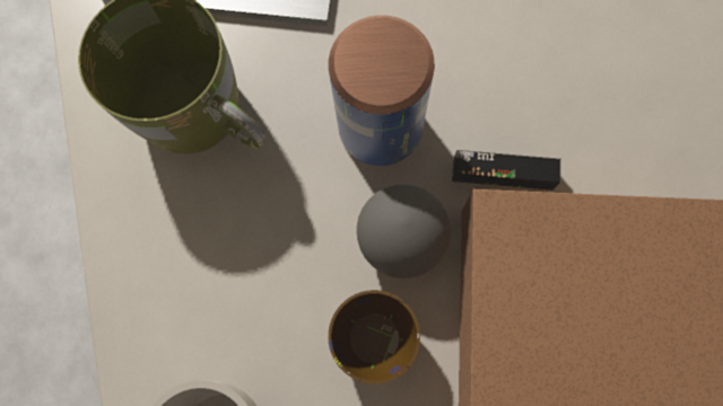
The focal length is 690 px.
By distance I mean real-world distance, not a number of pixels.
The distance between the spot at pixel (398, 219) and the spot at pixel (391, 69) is 9.9 centimeters.
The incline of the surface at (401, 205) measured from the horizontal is 21 degrees.
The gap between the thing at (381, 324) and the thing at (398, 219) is 1.3 centimeters.
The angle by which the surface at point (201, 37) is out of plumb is 5 degrees.
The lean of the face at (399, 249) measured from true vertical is 56 degrees.
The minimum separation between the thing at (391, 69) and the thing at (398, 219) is 2.5 centimeters.
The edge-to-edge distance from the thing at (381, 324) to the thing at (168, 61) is 12.4 centimeters.
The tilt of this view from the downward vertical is 13 degrees.
